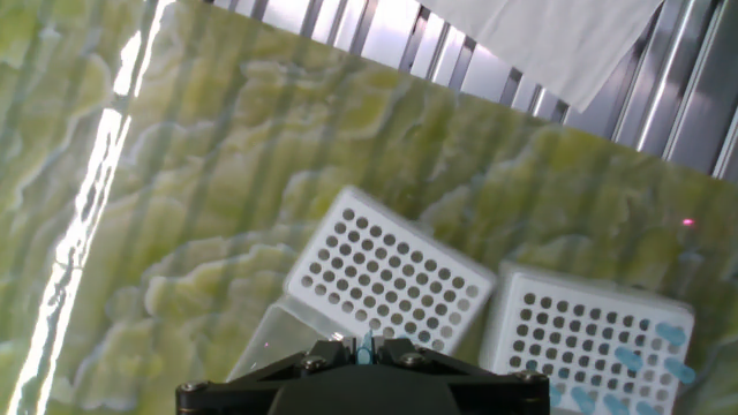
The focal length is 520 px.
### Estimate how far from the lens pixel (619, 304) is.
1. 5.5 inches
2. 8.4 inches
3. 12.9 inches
3. 12.9 inches

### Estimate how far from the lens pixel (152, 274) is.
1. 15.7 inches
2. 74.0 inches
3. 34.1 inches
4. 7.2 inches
1. 15.7 inches

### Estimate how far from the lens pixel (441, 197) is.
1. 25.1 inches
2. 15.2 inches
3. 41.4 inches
2. 15.2 inches

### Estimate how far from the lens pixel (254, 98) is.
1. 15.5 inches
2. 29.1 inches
1. 15.5 inches

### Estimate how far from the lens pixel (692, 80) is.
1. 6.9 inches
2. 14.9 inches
2. 14.9 inches

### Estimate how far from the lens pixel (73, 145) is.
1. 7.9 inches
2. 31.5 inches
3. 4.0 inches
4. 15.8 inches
4. 15.8 inches

